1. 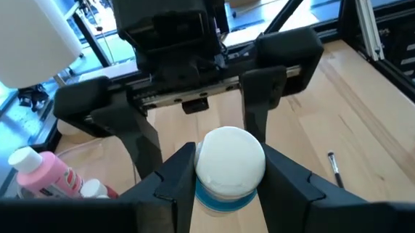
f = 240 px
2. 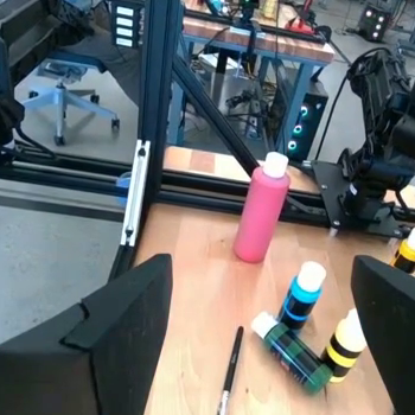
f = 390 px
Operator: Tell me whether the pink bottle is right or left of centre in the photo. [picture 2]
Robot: Right
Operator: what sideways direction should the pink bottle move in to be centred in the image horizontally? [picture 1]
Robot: Right
